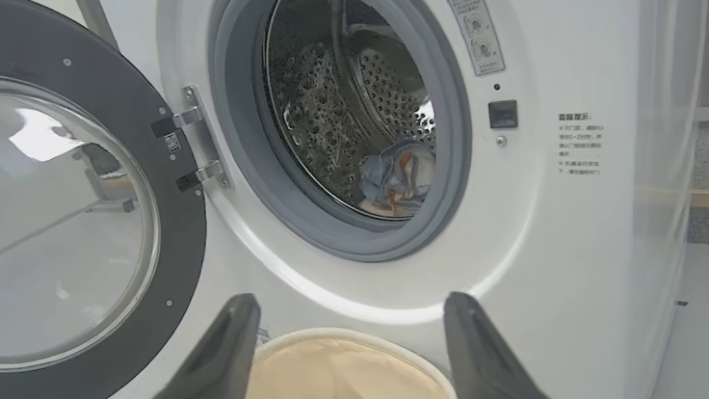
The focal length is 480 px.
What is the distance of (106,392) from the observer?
1.788ft

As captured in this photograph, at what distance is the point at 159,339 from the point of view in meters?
0.59

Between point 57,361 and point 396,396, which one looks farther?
point 396,396

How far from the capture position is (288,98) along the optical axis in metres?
0.65

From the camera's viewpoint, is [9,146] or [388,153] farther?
[388,153]

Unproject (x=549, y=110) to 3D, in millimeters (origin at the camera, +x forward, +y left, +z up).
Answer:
(344, -139, 63)

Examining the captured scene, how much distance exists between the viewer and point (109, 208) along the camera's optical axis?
52.5 centimetres

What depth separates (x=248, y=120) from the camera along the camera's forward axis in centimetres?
60.2

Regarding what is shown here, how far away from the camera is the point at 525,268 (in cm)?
41.3

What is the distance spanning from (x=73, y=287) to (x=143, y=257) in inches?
3.32

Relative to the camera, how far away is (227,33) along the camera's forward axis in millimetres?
520

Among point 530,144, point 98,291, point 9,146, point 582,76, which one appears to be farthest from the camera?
point 98,291

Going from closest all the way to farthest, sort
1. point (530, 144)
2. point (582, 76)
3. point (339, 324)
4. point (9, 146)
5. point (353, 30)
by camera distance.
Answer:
point (582, 76), point (530, 144), point (9, 146), point (339, 324), point (353, 30)

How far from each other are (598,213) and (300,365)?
0.43 meters

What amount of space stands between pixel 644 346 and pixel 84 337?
58.8cm

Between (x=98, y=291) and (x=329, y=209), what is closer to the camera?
(x=98, y=291)

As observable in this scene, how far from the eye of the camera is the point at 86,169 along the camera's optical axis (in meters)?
0.50

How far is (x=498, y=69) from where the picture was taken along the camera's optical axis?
0.37m

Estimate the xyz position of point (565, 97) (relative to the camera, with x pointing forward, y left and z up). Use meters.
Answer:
(0.334, -0.146, 0.070)

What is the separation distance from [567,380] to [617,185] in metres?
0.21

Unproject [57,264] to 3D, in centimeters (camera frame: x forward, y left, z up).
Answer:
(48.3, 30.9, -6.7)

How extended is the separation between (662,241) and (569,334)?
0.15 metres

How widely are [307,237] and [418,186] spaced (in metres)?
0.17
